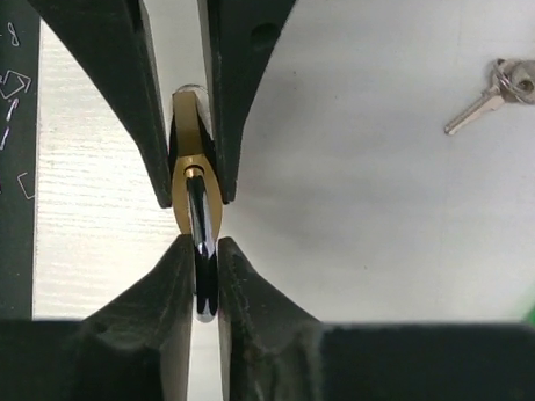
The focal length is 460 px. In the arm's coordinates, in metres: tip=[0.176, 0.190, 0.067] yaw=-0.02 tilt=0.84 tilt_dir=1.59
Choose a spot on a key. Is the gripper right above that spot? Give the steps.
Key: at (493, 100)
Going straight down, the gripper lands at: (205, 248)
Offset right in the image ≈ 0.125 m
Offset up in the image ≈ 0.058 m
Image right, in the arm's axes = (cos(yaw), sin(yaw)) = (cos(-0.02), sin(-0.02)) = (1.000, -0.020)
Image up, in the arm's axes = (-sin(yaw), cos(yaw)) = (0.020, 1.000)
Move = offset right * image right + offset up * image up = 0.125 * (1.000, -0.020) + 0.058 * (0.020, 1.000) = (0.126, 0.056) m
New position = tip + move = (0.176, 0.190) + (0.126, 0.056) = (0.302, 0.246) m
Distance to move = sqrt(0.126^2 + 0.056^2) = 0.138 m
Lined up (within 0.02 m)? 0.138 >= 0.02, so no
